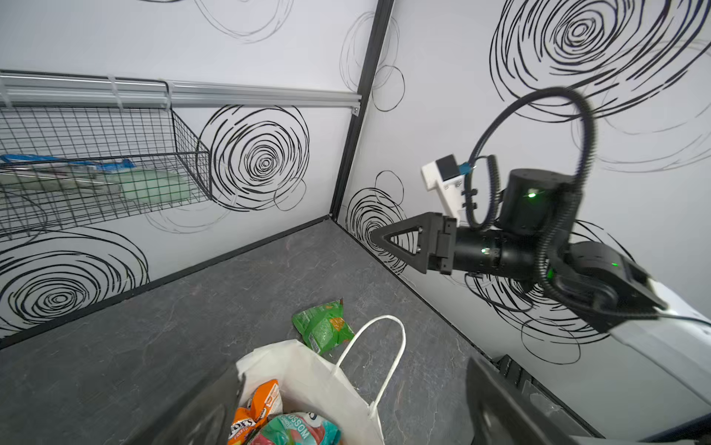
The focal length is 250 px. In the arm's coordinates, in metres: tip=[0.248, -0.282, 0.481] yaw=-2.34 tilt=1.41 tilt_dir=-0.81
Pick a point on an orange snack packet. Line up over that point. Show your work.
Orange snack packet: at (257, 408)
Spot straight below the gripper: below the image
Gap right in the image ≈ -0.058 m
Gap up in the image ≈ 0.106 m
Image right, in the arm's axes = (cos(yaw), sin(yaw)) = (cos(-2.34), sin(-2.34)) = (-0.696, -0.718)
Image up, in the arm's axes = (-sin(yaw), cos(yaw)) = (0.718, -0.696)
Move = gap right × image right + gap up × image up = -0.058 × (-0.696, -0.718) + 0.106 × (0.718, -0.696) = (0.116, -0.032) m
Goal = tip + move = (0.248, -0.282) + (0.116, -0.032) = (0.364, -0.314) m
Distance to move = √(0.116² + (-0.032)²) = 0.120 m
Lined up to begin with (within 0.02 m)? 0.120 ≥ 0.02, so no
